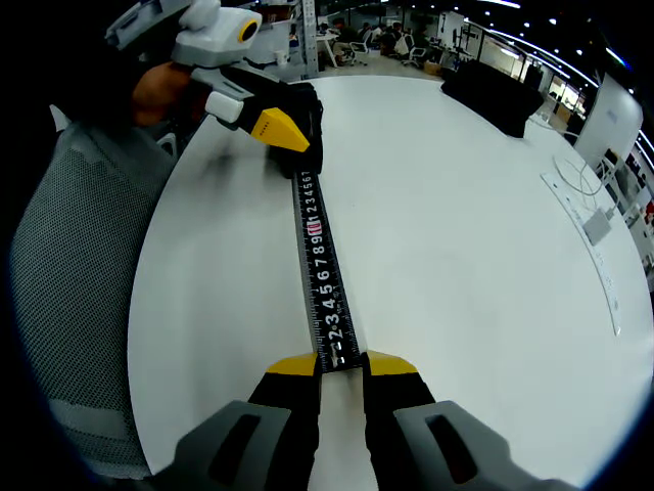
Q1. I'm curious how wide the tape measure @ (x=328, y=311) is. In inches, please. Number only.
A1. 0.9

